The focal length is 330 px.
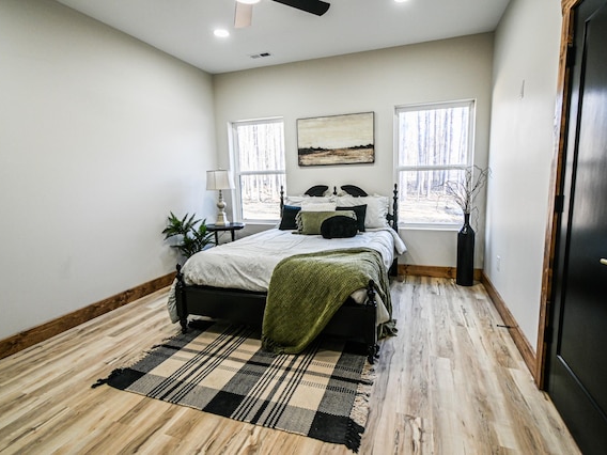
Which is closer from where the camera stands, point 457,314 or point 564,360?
point 564,360

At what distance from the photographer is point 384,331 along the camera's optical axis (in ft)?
8.69

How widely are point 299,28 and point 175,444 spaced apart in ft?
12.1

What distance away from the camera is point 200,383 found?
81.9 inches

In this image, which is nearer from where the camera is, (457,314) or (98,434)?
(98,434)

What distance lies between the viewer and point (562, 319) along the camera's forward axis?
1.71 meters

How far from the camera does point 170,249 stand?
4139 millimetres

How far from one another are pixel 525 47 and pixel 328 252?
7.12 feet

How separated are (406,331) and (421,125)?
2667mm

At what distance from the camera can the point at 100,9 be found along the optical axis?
3001mm

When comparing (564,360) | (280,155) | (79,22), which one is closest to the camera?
(564,360)

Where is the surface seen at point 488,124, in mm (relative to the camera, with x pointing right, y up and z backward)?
(2157, 1197, -3756)

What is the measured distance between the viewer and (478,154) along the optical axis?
3.87 metres

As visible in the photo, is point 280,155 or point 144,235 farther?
point 280,155

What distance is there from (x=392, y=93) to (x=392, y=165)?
34.7 inches

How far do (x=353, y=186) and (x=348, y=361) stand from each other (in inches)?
101

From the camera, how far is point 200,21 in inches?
128

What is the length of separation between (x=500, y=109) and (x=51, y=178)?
4.22 meters

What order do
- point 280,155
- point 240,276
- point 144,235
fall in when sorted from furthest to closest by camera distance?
point 280,155 > point 144,235 > point 240,276

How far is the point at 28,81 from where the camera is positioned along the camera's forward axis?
2664mm

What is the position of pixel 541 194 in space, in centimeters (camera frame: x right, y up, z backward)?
(151, 21, -204)

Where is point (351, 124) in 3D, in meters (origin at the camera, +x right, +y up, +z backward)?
(0.63, 1.35, -4.27)

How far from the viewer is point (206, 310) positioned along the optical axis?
271 cm
